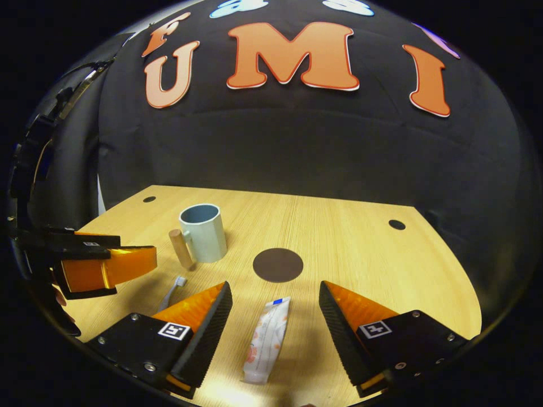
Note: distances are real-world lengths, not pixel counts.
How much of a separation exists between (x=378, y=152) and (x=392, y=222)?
0.705 feet

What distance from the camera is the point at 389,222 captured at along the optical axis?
395 mm

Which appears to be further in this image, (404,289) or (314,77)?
(314,77)

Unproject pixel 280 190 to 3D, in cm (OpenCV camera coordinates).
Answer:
(2.9, -4.7, 56.2)

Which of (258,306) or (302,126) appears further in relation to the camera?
(302,126)

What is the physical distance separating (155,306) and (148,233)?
23.4cm

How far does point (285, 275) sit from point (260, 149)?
1.268ft

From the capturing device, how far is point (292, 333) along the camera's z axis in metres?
0.17

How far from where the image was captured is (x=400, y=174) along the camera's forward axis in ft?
1.39

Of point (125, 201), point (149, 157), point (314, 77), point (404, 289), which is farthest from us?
point (149, 157)

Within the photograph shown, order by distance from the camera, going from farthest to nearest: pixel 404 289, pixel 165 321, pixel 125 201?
pixel 125 201
pixel 404 289
pixel 165 321

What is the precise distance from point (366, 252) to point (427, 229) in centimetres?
24.8

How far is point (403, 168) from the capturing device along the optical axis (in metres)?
0.41

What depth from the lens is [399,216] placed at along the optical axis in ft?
1.39

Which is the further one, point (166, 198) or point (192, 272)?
point (166, 198)

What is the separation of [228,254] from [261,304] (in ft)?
0.42

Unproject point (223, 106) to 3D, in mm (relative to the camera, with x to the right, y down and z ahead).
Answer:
(-139, -316, 435)

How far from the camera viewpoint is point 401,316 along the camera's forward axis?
58 millimetres

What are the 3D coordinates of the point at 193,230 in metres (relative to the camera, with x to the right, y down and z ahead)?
(-0.119, 0.046, 0.254)

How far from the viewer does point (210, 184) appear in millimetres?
611

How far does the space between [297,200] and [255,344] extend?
0.43m

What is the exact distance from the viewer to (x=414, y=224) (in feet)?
1.24

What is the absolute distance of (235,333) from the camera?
167 millimetres
